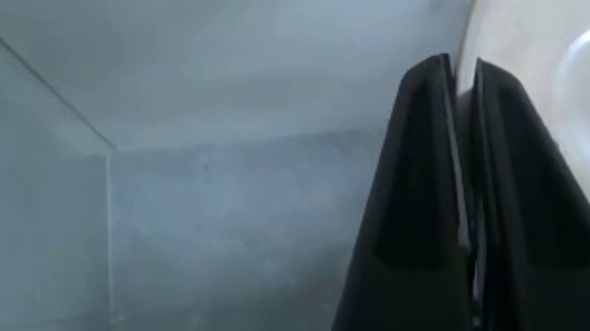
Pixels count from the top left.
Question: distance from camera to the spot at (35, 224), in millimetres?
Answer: Approximately 668 millimetres

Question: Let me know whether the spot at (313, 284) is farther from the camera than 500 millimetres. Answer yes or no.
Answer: Yes

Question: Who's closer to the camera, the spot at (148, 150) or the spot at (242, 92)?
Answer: The spot at (242, 92)

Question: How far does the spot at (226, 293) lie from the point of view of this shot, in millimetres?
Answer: Approximately 928 millimetres

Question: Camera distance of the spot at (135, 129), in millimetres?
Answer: Approximately 786 millimetres

